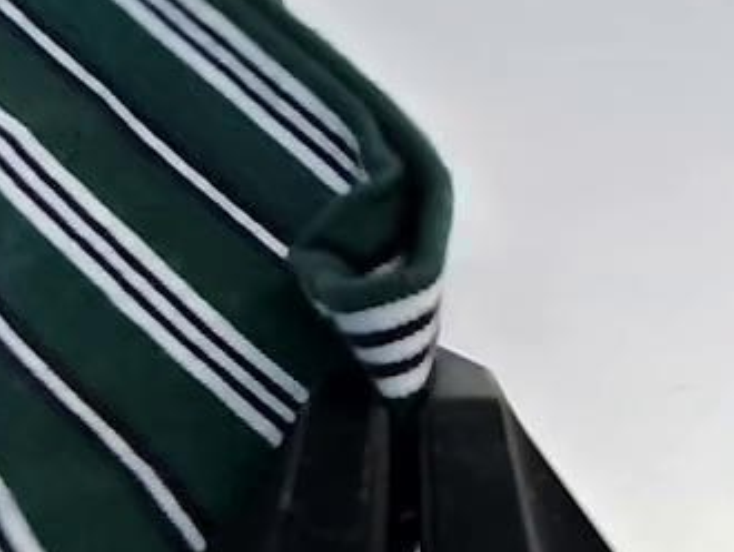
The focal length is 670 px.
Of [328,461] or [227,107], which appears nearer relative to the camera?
[328,461]

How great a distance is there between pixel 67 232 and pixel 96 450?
36 millimetres

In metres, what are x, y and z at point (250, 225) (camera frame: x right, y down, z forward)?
(-0.018, -0.008, 0.106)

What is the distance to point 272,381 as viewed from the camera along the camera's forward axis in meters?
0.096

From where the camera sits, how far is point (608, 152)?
14.8cm

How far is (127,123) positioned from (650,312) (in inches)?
4.09

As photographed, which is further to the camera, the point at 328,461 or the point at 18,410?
the point at 18,410

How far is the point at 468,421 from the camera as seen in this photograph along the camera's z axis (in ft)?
0.231

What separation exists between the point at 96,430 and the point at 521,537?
6.3 cm

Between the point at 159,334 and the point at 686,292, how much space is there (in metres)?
0.102

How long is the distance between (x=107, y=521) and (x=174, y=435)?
13 mm

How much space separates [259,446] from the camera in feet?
0.297

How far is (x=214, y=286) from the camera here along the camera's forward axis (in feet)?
0.337

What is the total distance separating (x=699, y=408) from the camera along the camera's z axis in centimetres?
12.4

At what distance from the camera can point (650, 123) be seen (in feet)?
0.500

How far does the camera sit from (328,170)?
110 mm

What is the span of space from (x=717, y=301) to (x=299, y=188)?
8.9 centimetres

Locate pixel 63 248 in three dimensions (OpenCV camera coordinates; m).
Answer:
(-0.047, -0.004, 0.111)

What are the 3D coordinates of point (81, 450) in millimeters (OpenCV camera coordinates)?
(-39, 24, 96)

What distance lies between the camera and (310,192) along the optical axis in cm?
10.7
